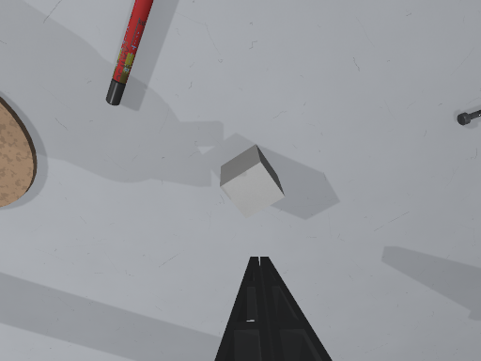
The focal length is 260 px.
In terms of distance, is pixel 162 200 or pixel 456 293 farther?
pixel 456 293

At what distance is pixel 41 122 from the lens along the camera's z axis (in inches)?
6.41

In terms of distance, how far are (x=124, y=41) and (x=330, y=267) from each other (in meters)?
0.227

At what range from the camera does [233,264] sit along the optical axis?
227 mm

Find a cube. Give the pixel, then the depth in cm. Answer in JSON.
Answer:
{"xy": [250, 181], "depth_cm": 15.6}

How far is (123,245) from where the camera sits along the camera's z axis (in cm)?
21.2

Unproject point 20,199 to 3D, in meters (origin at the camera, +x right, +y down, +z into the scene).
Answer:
(-0.158, 0.014, 0.188)

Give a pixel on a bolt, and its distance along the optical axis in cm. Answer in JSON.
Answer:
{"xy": [467, 117], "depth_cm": 16.5}

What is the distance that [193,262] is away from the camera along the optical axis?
22.4 cm

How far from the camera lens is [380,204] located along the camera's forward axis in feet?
0.666

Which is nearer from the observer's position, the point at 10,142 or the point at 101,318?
the point at 10,142

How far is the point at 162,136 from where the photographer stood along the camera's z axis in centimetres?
17.0

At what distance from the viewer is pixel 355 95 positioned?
163mm

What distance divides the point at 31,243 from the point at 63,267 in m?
0.031

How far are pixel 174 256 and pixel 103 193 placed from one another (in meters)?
0.076

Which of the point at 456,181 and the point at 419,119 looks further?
the point at 456,181

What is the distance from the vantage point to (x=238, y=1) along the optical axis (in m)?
0.137

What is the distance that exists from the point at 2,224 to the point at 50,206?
1.69 inches

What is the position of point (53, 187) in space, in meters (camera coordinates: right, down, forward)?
(-0.131, 0.005, 0.185)
